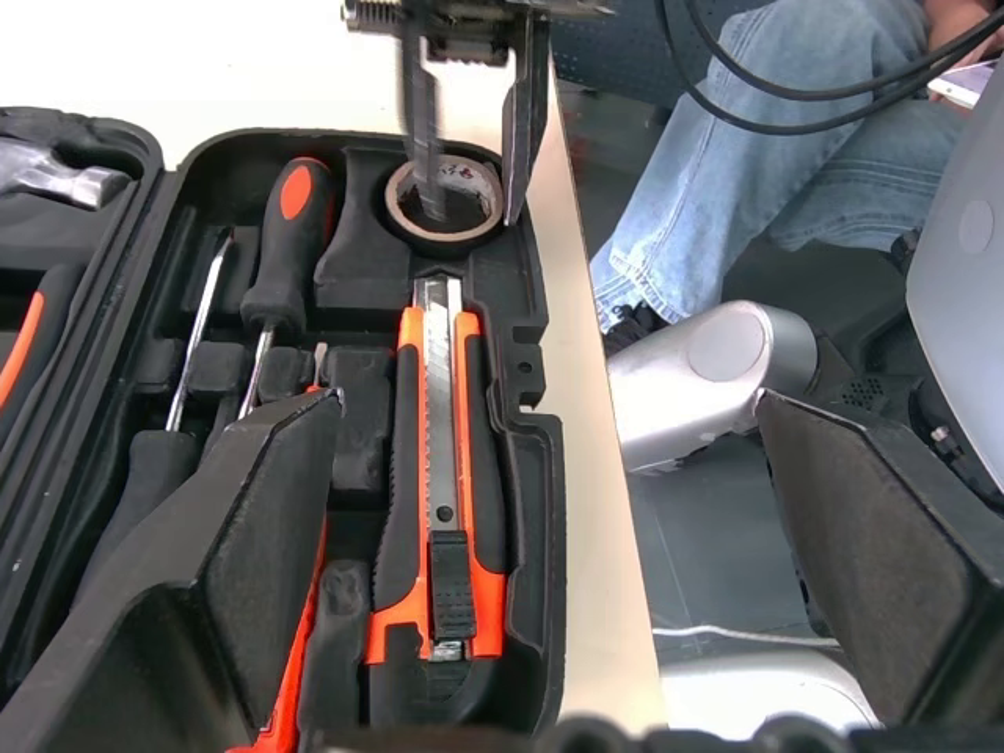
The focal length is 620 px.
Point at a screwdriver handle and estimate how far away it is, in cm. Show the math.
Position in the image: (298, 226)
Endpoints: (263, 238), (320, 253)
Apparent span = sqrt((320 - 263)**2 + (253 - 238)**2) = 59 px
Real span ~ 2.2 cm
Distance from the camera = focal length * real span / apparent span = 620 * 2.2 / 59 = 23.1 cm
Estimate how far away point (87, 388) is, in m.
0.18
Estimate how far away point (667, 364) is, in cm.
43.3
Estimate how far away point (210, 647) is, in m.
0.06
